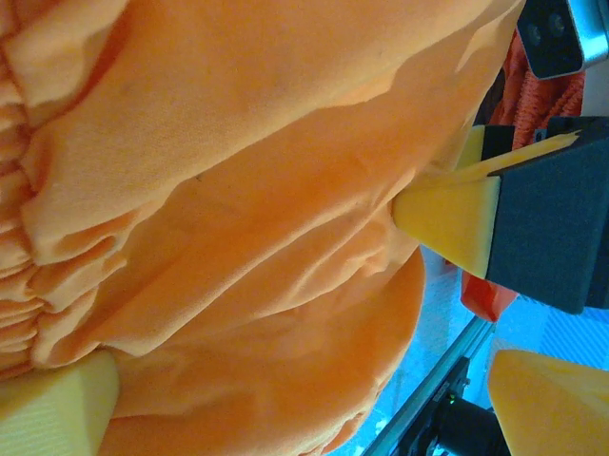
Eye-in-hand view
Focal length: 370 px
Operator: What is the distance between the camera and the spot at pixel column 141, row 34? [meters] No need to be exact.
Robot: 0.07 m
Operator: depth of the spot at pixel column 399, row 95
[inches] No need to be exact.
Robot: 5 in
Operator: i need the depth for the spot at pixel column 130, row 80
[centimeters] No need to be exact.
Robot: 7 cm
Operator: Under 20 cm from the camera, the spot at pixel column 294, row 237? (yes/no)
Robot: yes
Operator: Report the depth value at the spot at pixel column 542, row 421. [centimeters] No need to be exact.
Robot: 7 cm
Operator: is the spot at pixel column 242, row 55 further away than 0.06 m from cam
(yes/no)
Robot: yes
